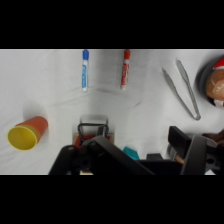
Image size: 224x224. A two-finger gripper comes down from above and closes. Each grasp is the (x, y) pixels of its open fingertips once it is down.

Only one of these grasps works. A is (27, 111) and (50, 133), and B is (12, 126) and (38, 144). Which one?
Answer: B

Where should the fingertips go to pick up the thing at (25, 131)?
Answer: [[15, 123], [39, 143]]

